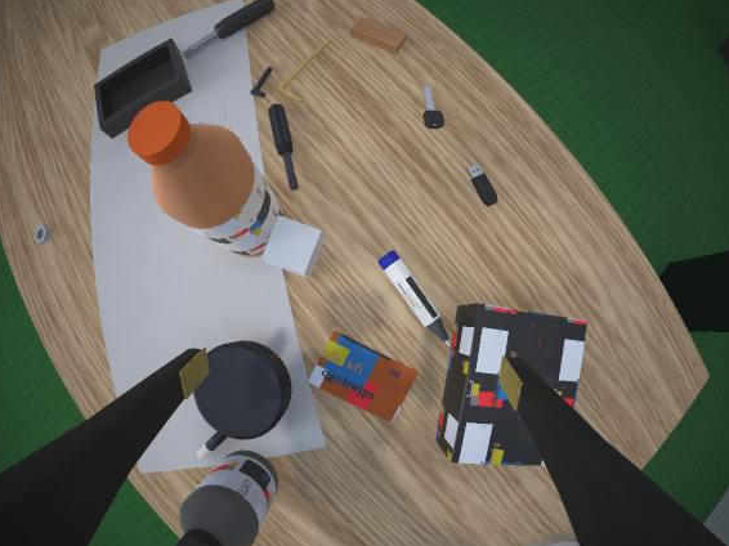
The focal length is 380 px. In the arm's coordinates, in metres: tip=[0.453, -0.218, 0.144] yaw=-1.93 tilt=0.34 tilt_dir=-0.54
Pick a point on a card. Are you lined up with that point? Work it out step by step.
Card: pixel (362, 376)
Where the gripper would land: (353, 337)
Gap right in the image ~ 0.009 m
Gap up in the image ~ -0.035 m
Image right, in the arm's axes = (cos(yaw), sin(yaw)) = (cos(-1.93), sin(-1.93)) = (-0.352, -0.936)
Image up, in the arm's axes = (-sin(yaw), cos(yaw)) = (0.936, -0.352)
Move = gap right * image right + gap up * image up = 0.009 * (-0.352, -0.936) + (-0.035) * (0.936, -0.352) = (-0.036, 0.004) m
Target = tip + move = (0.453, -0.218) + (-0.036, 0.004) = (0.417, -0.214) m
Distance to move = sqrt((-0.036)**2 + 0.004**2) = 0.036 m
Lined up (within 0.02 m)? 0.036 >= 0.02, so no
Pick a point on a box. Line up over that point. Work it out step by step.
Box: pixel (478, 393)
Where the gripper would land: (353, 337)
Gap right in the image ~ 0.097 m
Gap up in the image ~ -0.040 m
Image right, in the arm's axes = (cos(yaw), sin(yaw)) = (cos(-1.93), sin(-1.93)) = (-0.352, -0.936)
Image up, in the arm's axes = (-sin(yaw), cos(yaw)) = (0.936, -0.352)
Move = gap right * image right + gap up * image up = 0.097 * (-0.352, -0.936) + (-0.040) * (0.936, -0.352) = (-0.072, -0.077) m
Target = tip + move = (0.453, -0.218) + (-0.072, -0.077) = (0.381, -0.295) m
Distance to move = sqrt((-0.072)**2 + (-0.077)**2) = 0.105 m
Already lined up (within 0.02 m)? 0.105 >= 0.02, so no
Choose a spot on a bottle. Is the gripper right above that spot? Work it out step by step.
Bottle: pixel (205, 179)
Where the gripper would land: (353, 337)
Gap right in the image ~ -0.082 m
Gap up in the image ~ 0.088 m
Image right, in the arm's axes = (cos(yaw), sin(yaw)) = (cos(-1.93), sin(-1.93)) = (-0.352, -0.936)
Image up, in the arm's axes = (-sin(yaw), cos(yaw)) = (0.936, -0.352)
Move = gap right * image right + gap up * image up = -0.082 * (-0.352, -0.936) + 0.088 * (0.936, -0.352) = (0.111, 0.046) m
Target = tip + move = (0.453, -0.218) + (0.111, 0.046) = (0.564, -0.172) m
Distance to move = sqrt(0.111**2 + 0.046**2) = 0.120 m
Lined up (within 0.02 m)? 0.120 >= 0.02, so no
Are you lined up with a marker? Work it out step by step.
Marker: pixel (414, 294)
Where the gripper would land: (353, 337)
Gap right in the image ~ 0.052 m
Gap up in the image ~ 0.039 m
Image right, in the arm's axes = (cos(yaw), sin(yaw)) = (cos(-1.93), sin(-1.93)) = (-0.352, -0.936)
Image up, in the arm's axes = (-sin(yaw), cos(yaw)) = (0.936, -0.352)
Move = gap right * image right + gap up * image up = 0.052 * (-0.352, -0.936) + 0.039 * (0.936, -0.352) = (0.018, -0.062) m
Target = tip + move = (0.453, -0.218) + (0.018, -0.062) = (0.471, -0.280) m
Distance to move = sqrt(0.018**2 + (-0.062)**2) = 0.065 m
Lined up (within 0.02 m)? 0.065 >= 0.02, so no
